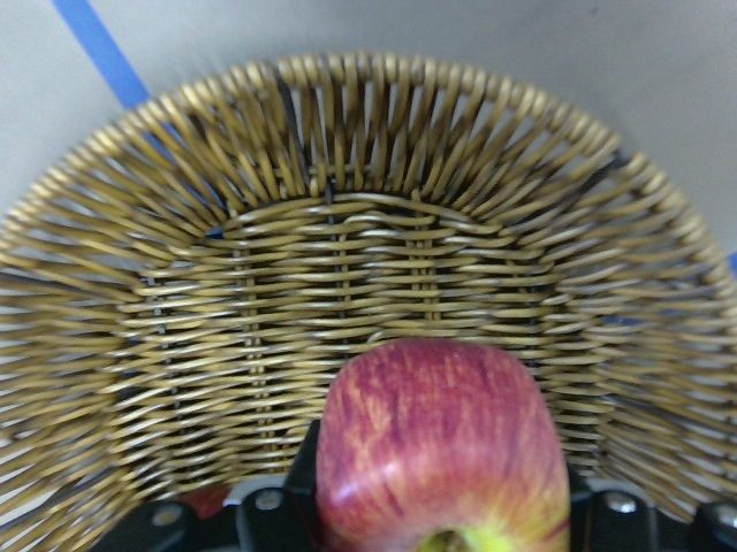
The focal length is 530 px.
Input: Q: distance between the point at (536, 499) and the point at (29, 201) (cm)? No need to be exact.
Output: The Euclidean distance from the point at (536, 499) to the point at (29, 201) measures 17 centimetres.
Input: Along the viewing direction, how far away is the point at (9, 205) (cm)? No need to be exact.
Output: The estimated depth of the point at (9, 205) from the camera is 22 centimetres.
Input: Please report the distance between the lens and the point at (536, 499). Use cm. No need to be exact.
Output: The point at (536, 499) appears at a camera distance of 11 centimetres.
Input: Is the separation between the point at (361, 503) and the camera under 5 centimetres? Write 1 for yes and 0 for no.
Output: 0
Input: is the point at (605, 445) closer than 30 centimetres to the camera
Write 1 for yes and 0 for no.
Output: 1
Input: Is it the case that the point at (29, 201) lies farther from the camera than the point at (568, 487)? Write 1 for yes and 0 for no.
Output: 1
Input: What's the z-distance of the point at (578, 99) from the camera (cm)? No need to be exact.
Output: The distance from the camera to the point at (578, 99) is 21 centimetres.
